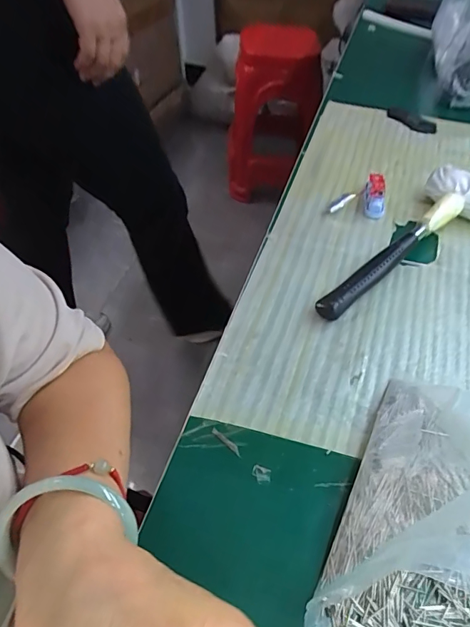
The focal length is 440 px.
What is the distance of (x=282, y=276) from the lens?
1.386ft

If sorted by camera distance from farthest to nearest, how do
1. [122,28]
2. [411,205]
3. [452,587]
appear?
[122,28] > [411,205] > [452,587]

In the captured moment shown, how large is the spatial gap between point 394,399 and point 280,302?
140 mm

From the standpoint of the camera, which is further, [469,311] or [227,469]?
[469,311]

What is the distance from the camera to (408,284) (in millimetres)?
413

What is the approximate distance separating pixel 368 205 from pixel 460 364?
21.1 cm

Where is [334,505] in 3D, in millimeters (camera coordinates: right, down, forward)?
(65, 126, 268)

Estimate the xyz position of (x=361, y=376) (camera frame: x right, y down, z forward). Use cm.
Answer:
(10.0, 5.0, 33.6)

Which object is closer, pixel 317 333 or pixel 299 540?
pixel 299 540

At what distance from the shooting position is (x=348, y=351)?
357 millimetres

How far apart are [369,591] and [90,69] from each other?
0.688 m

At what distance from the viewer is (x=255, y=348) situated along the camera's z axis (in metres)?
0.366

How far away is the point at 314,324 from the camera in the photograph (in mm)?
383

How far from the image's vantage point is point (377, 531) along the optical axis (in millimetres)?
248

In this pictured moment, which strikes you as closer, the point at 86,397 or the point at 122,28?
the point at 86,397

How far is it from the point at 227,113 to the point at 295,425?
2.140 m

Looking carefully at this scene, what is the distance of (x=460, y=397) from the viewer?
0.273 meters

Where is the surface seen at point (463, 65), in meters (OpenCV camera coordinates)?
(0.314, -0.329, 0.640)

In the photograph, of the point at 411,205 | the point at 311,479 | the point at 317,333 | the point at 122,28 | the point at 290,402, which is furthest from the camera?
the point at 122,28

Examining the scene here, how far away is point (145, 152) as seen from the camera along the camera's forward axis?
916 millimetres

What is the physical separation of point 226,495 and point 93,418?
3.99 inches

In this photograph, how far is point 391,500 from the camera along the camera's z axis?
26.0 cm

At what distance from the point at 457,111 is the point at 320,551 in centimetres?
64.3
